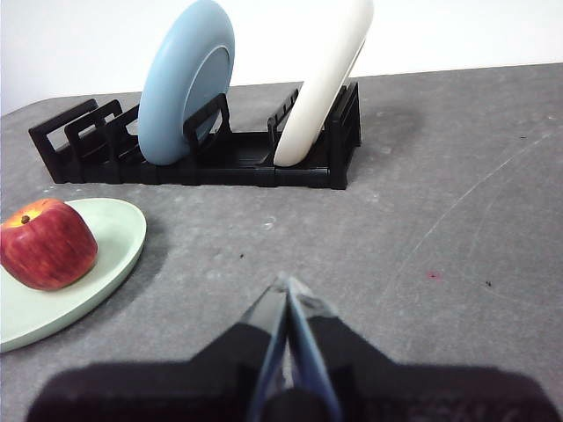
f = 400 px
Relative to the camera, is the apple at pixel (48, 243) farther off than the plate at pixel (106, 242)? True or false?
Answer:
False.
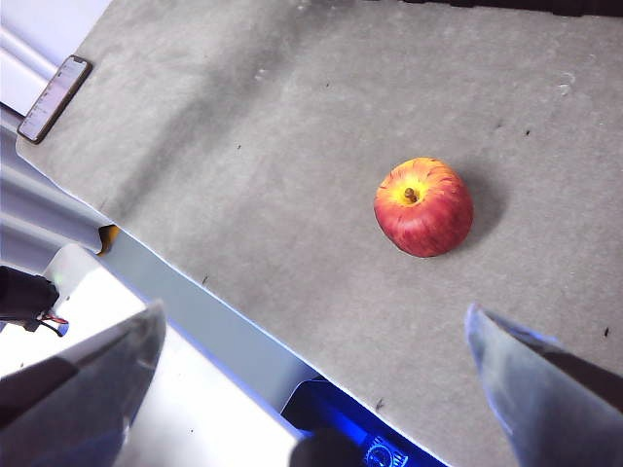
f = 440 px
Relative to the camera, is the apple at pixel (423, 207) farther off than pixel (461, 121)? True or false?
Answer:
False.
